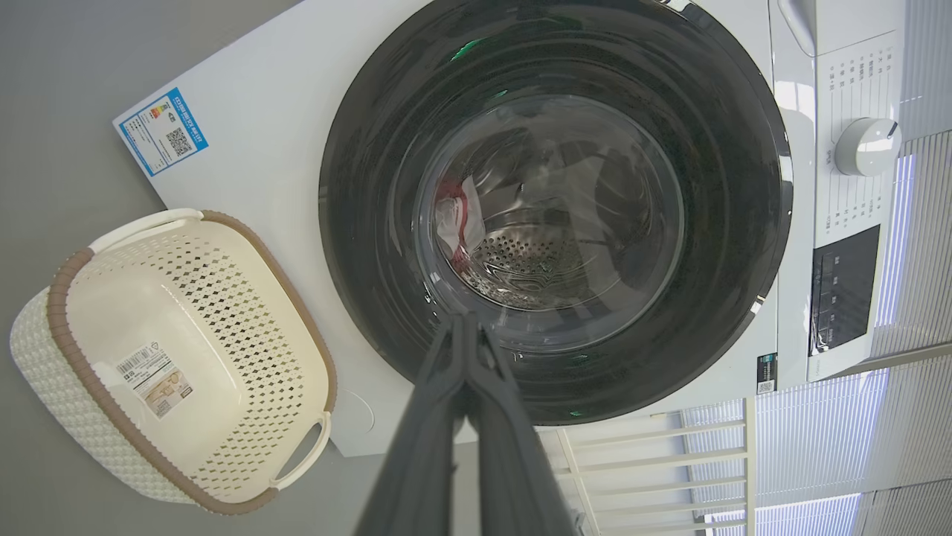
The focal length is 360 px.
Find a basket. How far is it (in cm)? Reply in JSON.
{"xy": [169, 351], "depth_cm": 41.3}
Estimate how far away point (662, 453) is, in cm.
121.3
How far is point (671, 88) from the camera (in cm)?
28.4
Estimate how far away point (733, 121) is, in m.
0.281
